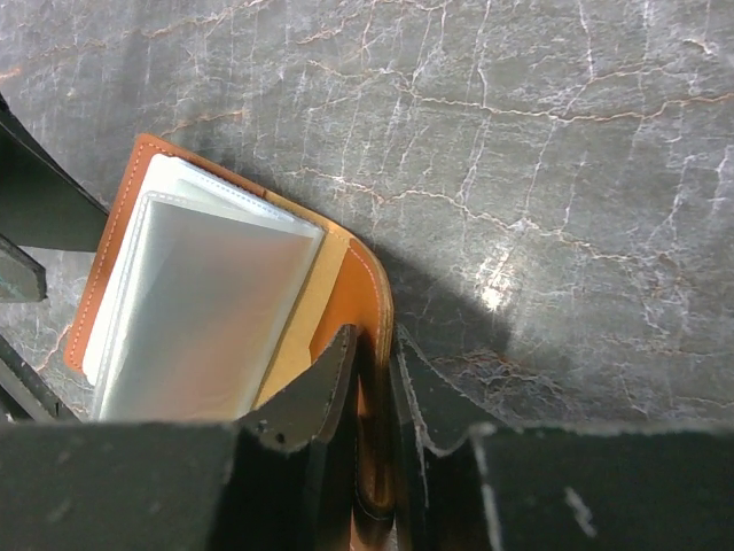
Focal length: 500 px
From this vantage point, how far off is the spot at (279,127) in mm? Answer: approximately 196 millimetres
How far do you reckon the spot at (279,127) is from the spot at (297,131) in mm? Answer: approximately 10 millimetres
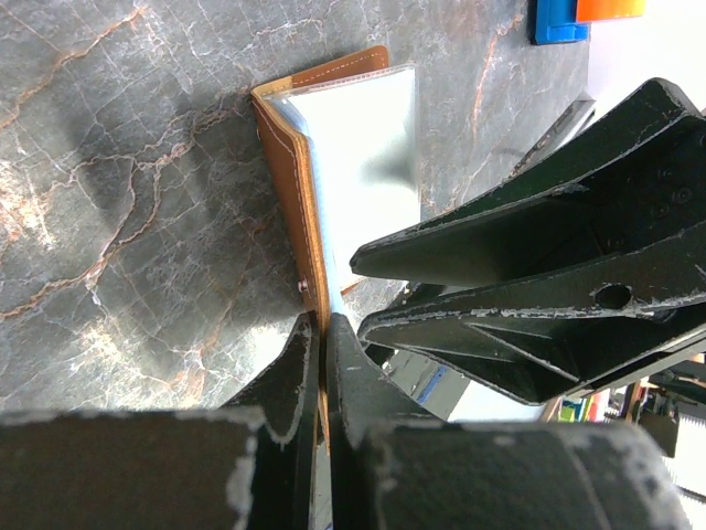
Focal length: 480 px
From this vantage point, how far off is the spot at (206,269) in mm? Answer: approximately 172 millimetres
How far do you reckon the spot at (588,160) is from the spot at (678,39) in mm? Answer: approximately 529 millimetres
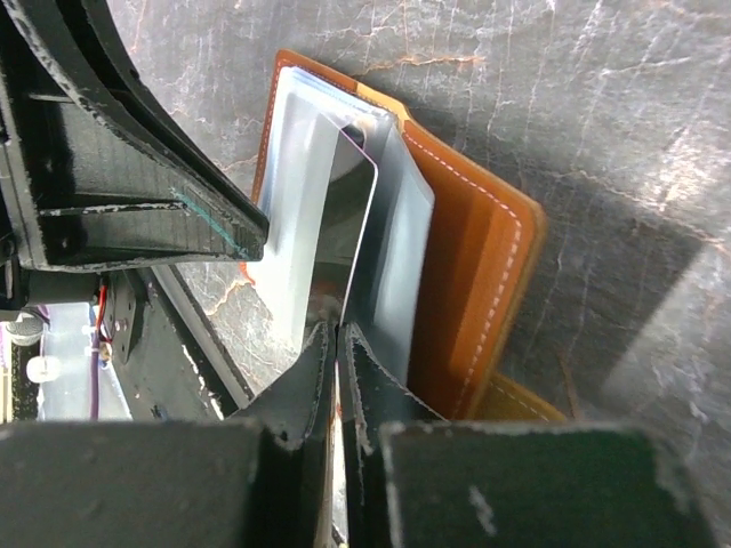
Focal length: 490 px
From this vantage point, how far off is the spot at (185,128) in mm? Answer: approximately 297 millimetres
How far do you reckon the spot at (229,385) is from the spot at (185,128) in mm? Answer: approximately 158 millimetres
